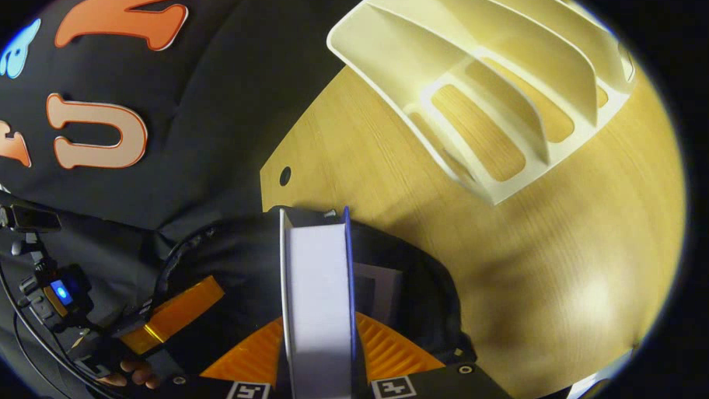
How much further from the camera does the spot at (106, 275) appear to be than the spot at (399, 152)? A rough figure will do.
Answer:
15 cm
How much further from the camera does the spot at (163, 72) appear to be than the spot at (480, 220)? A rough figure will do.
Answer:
5 cm
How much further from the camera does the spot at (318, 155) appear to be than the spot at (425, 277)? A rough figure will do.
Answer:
26 cm
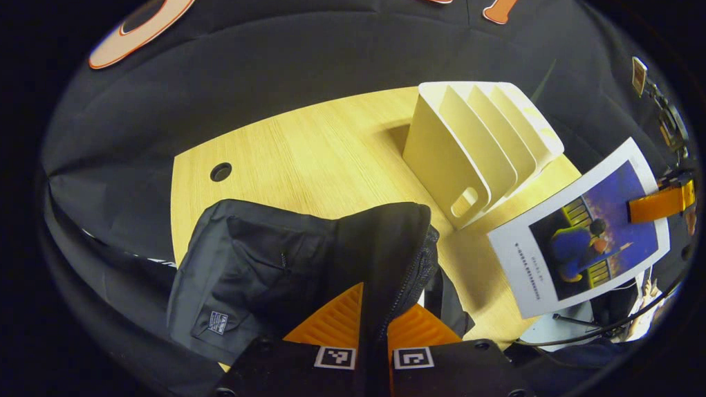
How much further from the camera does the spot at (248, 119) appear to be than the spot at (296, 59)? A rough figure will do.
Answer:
11 cm
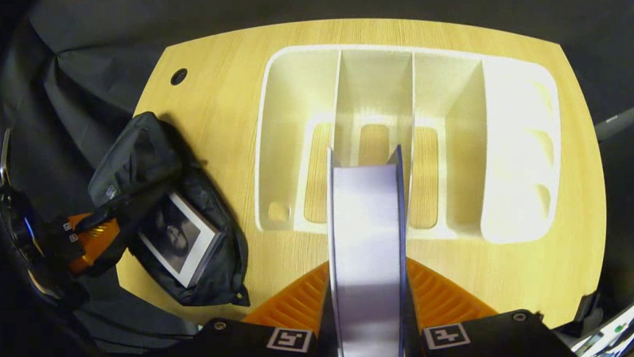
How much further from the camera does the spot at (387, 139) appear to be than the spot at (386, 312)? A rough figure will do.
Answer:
26 cm
